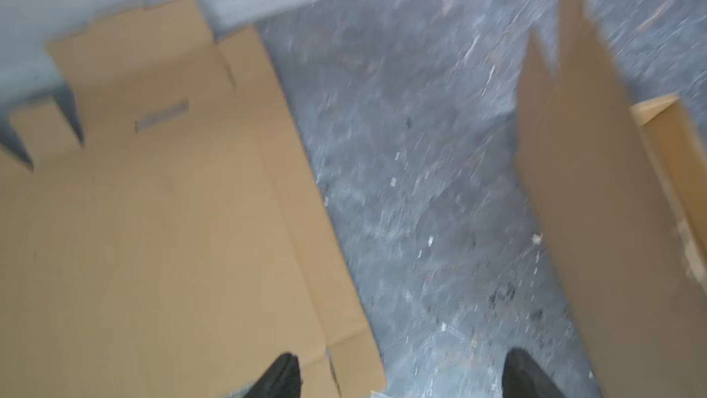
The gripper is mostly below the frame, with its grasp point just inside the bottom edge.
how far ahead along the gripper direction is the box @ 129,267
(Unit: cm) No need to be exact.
20 cm.
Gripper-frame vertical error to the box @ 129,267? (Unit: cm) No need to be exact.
13 cm down.
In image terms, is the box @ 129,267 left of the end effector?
Yes.
